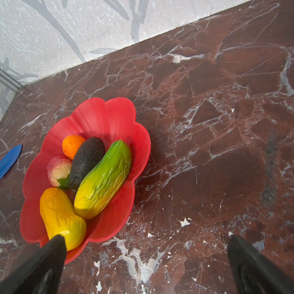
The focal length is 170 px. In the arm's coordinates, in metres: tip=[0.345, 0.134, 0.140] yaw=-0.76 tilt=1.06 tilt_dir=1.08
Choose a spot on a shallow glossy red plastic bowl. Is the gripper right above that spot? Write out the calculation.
Shallow glossy red plastic bowl: at (104, 112)
Where the gripper would land: (191, 246)
Gap right in the picture ~ -0.124 m
Gap up in the picture ~ 0.210 m
Picture right, in the arm's axes = (cos(yaw), sin(yaw)) = (cos(-0.76), sin(-0.76)) = (0.725, -0.689)
Picture up, in the arm's axes = (-sin(yaw), cos(yaw)) = (0.689, 0.725)
Move = gap right * picture right + gap up * picture up = -0.124 * (0.725, -0.689) + 0.210 * (0.689, 0.725) = (0.055, 0.238) m
Target = tip + move = (0.345, 0.134) + (0.055, 0.238) = (0.400, 0.372) m
Length of the move = sqrt(0.055**2 + 0.238**2) = 0.244 m
Lined up (within 0.02 m)? 0.244 >= 0.02, so no
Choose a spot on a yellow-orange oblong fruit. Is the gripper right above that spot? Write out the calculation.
Yellow-orange oblong fruit: at (61, 219)
Where the gripper would land: (191, 246)
Gap right in the picture ~ -0.152 m
Gap up in the picture ~ 0.032 m
Picture right, in the arm's axes = (cos(yaw), sin(yaw)) = (cos(-0.76), sin(-0.76)) = (0.725, -0.689)
Picture up, in the arm's axes = (-sin(yaw), cos(yaw)) = (0.689, 0.725)
Move = gap right * picture right + gap up * picture up = -0.152 * (0.725, -0.689) + 0.032 * (0.689, 0.725) = (-0.088, 0.128) m
Target = tip + move = (0.345, 0.134) + (-0.088, 0.128) = (0.257, 0.262) m
Length of the move = sqrt((-0.088)**2 + 0.128**2) = 0.155 m
Lined up (within 0.02 m)? 0.155 >= 0.02, so no
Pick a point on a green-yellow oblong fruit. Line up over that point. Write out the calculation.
Green-yellow oblong fruit: at (104, 178)
Where the gripper would land: (191, 246)
Gap right in the picture ~ -0.103 m
Gap up in the picture ~ 0.083 m
Picture right, in the arm's axes = (cos(yaw), sin(yaw)) = (cos(-0.76), sin(-0.76)) = (0.725, -0.689)
Picture up, in the arm's axes = (-sin(yaw), cos(yaw)) = (0.689, 0.725)
Move = gap right * picture right + gap up * picture up = -0.103 * (0.725, -0.689) + 0.083 * (0.689, 0.725) = (-0.017, 0.131) m
Target = tip + move = (0.345, 0.134) + (-0.017, 0.131) = (0.328, 0.265) m
Length of the move = sqrt((-0.017)**2 + 0.131**2) = 0.132 m
Lined up before moving (within 0.02 m)? 0.132 >= 0.02, so no
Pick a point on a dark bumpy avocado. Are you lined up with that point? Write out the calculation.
Dark bumpy avocado: at (86, 159)
Where the gripper would land: (191, 246)
Gap right in the picture ~ -0.140 m
Gap up in the picture ~ 0.118 m
Picture right, in the arm's axes = (cos(yaw), sin(yaw)) = (cos(-0.76), sin(-0.76)) = (0.725, -0.689)
Picture up, in the arm's axes = (-sin(yaw), cos(yaw)) = (0.689, 0.725)
Move = gap right * picture right + gap up * picture up = -0.140 * (0.725, -0.689) + 0.118 * (0.689, 0.725) = (-0.020, 0.182) m
Target = tip + move = (0.345, 0.134) + (-0.020, 0.182) = (0.325, 0.316) m
Length of the move = sqrt((-0.020)**2 + 0.182**2) = 0.183 m
Lined up (within 0.02 m)? 0.183 >= 0.02, so no
